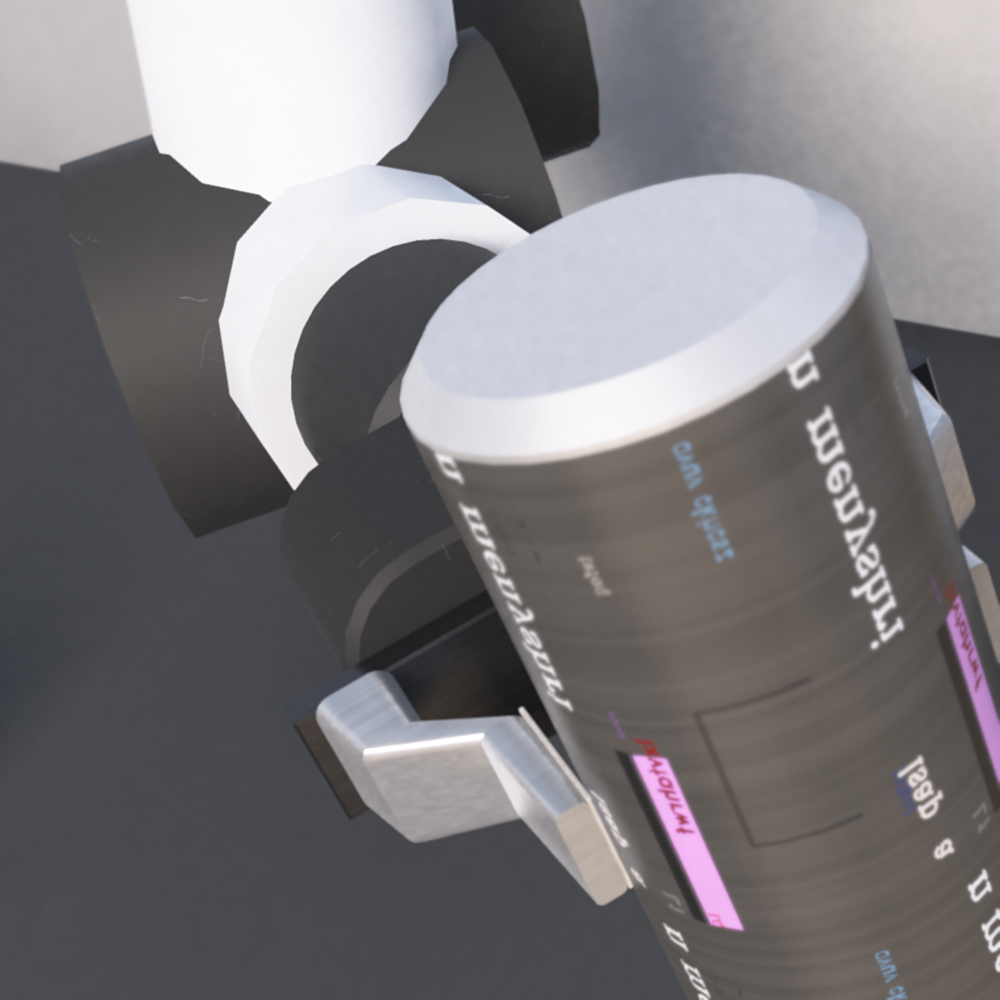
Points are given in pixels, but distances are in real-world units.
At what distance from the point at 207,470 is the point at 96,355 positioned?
0.491 metres

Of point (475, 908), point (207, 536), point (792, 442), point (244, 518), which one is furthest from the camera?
point (207, 536)

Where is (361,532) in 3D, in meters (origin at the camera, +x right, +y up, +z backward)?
(-0.021, -0.005, -0.252)

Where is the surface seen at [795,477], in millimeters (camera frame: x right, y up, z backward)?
(29, 2, -163)

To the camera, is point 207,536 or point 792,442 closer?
point 792,442

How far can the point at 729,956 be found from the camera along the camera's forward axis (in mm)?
200

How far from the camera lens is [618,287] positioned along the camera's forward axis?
0.175m

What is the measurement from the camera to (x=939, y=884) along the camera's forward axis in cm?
19.1

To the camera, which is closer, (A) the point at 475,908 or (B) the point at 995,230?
(A) the point at 475,908

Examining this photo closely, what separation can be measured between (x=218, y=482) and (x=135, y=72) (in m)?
0.672

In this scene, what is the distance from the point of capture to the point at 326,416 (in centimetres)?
30.5

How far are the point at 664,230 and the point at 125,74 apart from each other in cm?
87.0

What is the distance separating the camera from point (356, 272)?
0.322 metres

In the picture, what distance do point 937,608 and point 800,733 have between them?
21 mm

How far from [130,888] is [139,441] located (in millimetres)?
293

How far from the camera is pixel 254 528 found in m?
0.646

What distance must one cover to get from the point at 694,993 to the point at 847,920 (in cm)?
3.3

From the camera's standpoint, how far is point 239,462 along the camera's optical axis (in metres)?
0.370

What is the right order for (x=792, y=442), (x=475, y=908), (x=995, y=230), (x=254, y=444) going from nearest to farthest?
1. (x=792, y=442)
2. (x=254, y=444)
3. (x=475, y=908)
4. (x=995, y=230)

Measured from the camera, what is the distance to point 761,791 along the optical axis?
0.180 metres

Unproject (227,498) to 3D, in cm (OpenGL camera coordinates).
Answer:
(-6.2, 0.0, -37.9)

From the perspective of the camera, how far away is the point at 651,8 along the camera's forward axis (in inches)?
25.80

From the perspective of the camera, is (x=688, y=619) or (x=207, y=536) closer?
(x=688, y=619)
